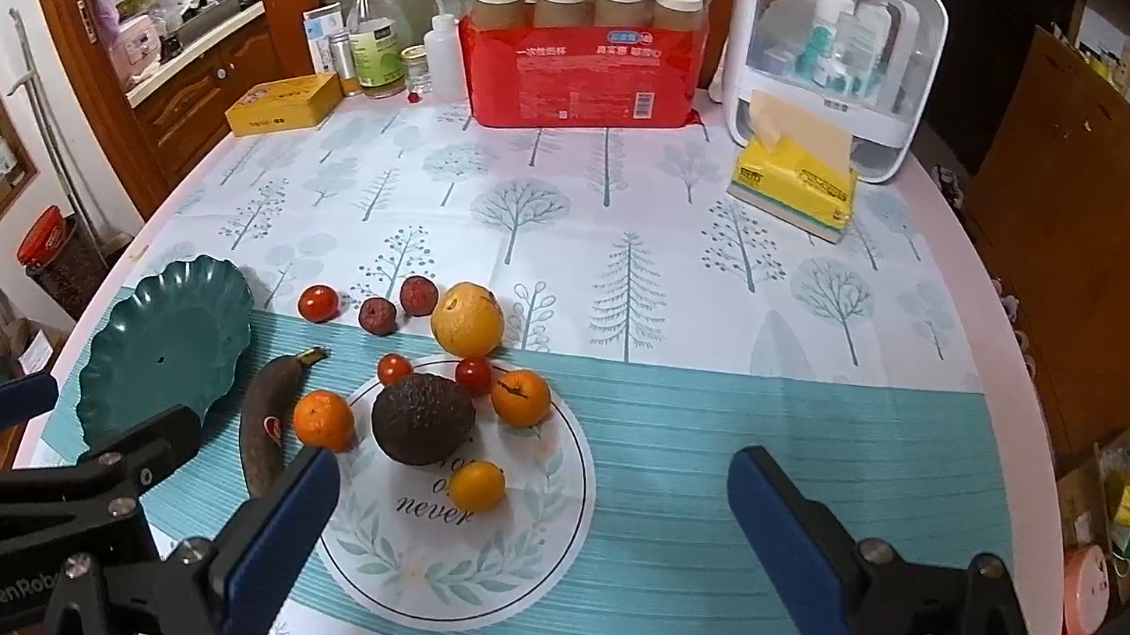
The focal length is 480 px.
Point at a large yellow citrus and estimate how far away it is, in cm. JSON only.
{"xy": [468, 321], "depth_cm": 33.2}
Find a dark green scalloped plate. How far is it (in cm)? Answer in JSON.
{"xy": [170, 346], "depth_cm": 37.2}
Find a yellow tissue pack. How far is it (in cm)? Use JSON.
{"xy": [801, 177], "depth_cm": 41.3}
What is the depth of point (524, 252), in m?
0.435
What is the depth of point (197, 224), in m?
0.501
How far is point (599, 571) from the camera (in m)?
0.263
